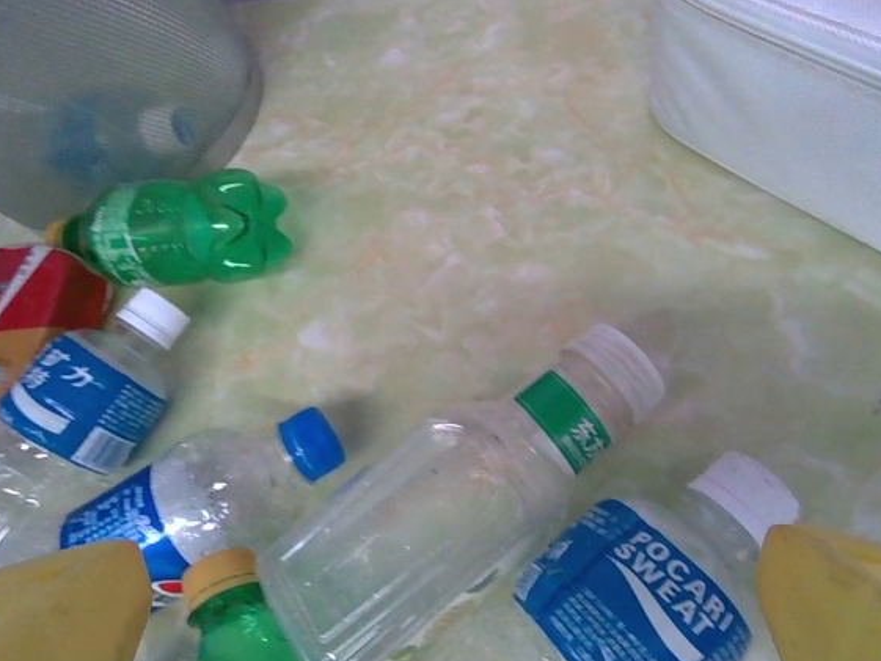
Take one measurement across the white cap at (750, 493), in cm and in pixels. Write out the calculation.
Real span ≈ 2.0 cm
Endpoints: (732, 516), (769, 471)
Span in the image = √((769 - 732)² + (516 - 471)²) = 58 px
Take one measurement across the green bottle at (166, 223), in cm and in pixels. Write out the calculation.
Real span ≈ 5.7 cm
Endpoints: (161, 180), (173, 283)
Span in the image = √((173 - 161)² + (283 - 180)²) = 104 px
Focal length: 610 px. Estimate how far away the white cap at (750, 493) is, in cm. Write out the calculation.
Distance from the camera = focal length × real span / span in the image = 610 × 2.0 / 58 = 21.0 cm
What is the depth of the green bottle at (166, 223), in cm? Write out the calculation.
Distance from the camera = focal length × real span / span in the image = 610 × 5.7 / 104 = 33.4 cm
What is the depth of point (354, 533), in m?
0.214
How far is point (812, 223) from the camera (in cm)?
28.3
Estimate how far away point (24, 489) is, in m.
0.272
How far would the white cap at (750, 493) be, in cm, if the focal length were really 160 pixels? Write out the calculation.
Distance from the camera = focal length × real span / span in the image = 160 × 2.0 / 58 = 5.5 cm
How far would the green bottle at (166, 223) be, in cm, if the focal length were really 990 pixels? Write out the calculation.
Distance from the camera = focal length × real span / span in the image = 990 × 5.7 / 104 = 54.3 cm
